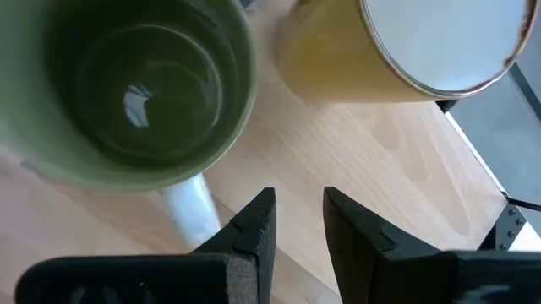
> Sweeping the cream mug @ <406, 42> away from the olive green mug @ <127, 84> means moving it which way in the image, right or left? Format: JSON
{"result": "right"}
> Sorting objects by depth in ascending order, with depth measured from the camera, which comes last, the cream mug @ <406, 42> or the olive green mug @ <127, 84>? Format: JSON
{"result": "the olive green mug"}
> If the cream mug @ <406, 42> tows the olive green mug @ <127, 84> behind it, which way is the pair heading in the image, left or right? Format: JSON
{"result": "right"}
